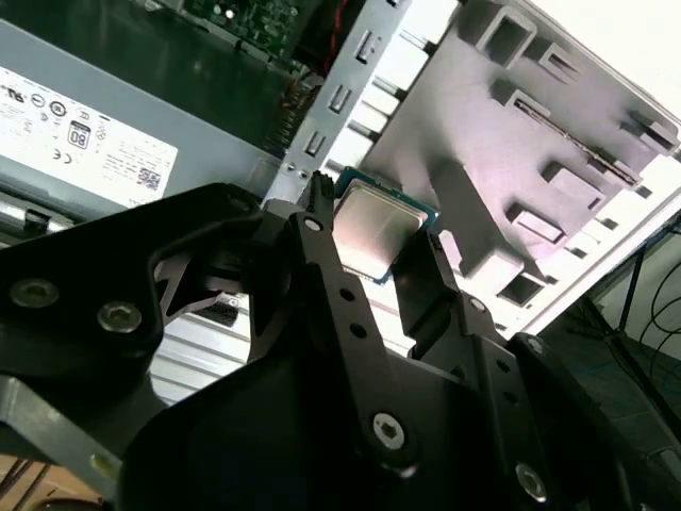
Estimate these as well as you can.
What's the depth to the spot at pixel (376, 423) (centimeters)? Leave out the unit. 6.6
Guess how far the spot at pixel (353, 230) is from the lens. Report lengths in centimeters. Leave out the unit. 14.7
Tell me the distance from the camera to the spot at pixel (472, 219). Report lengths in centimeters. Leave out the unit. 29.2
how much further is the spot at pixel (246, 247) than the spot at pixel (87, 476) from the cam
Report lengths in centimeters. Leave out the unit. 4.3
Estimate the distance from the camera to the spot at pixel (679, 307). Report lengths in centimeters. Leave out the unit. 145.0
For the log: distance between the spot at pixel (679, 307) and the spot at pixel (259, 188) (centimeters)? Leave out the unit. 175.9
